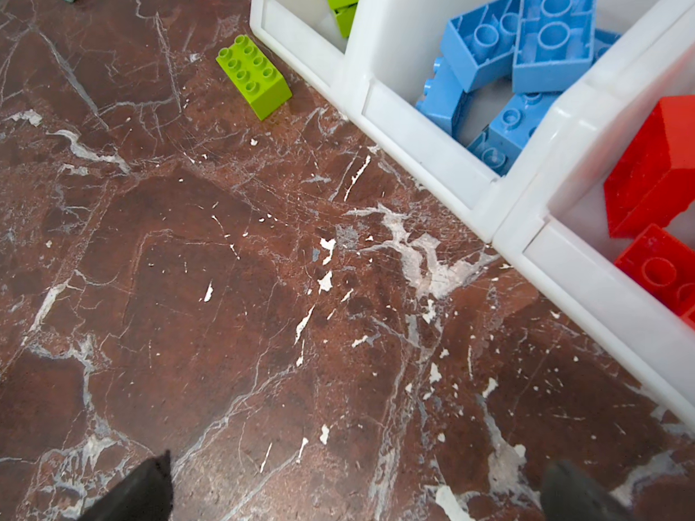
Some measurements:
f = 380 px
> gripper-frame offset to the green brick at (243, 62)?
A) left by 8 cm, up by 8 cm, forward by 27 cm
B) right by 8 cm, up by 8 cm, forward by 27 cm
C) left by 8 cm, down by 8 cm, forward by 27 cm
D) right by 8 cm, down by 8 cm, forward by 27 cm
A
> Need to align with the lime green lego at (341, 19): what's my horizontal and vertical correction?
A) left by 0 cm, up by 11 cm
B) left by 0 cm, down by 11 cm
A
> Tell me how much farther the gripper must advance to line up with the lime green lego at (341, 19).
A) 12 cm
B) 40 cm
C) 27 cm
D) 18 cm
C
